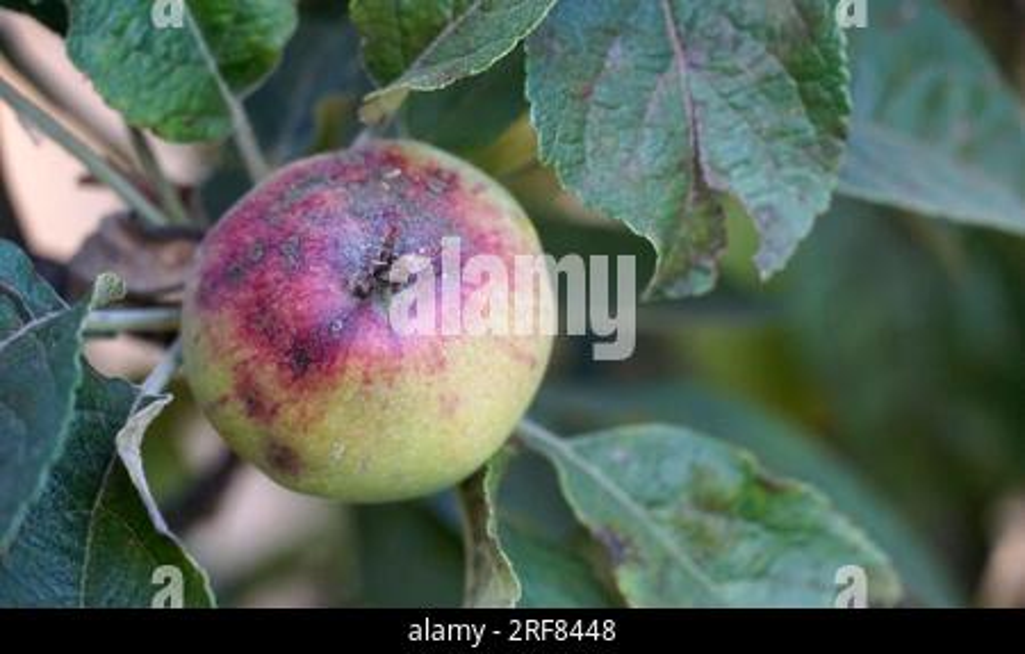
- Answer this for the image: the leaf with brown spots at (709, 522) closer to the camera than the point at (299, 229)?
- No.
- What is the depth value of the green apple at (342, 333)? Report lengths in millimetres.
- Around 448 millimetres.
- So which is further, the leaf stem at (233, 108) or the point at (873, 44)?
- The point at (873, 44).
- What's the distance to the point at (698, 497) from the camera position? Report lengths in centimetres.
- Around 53.4 centimetres.
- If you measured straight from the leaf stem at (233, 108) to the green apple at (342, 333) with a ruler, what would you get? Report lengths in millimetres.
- Around 80 millimetres.
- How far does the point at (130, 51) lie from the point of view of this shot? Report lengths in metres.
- Around 0.492 metres.
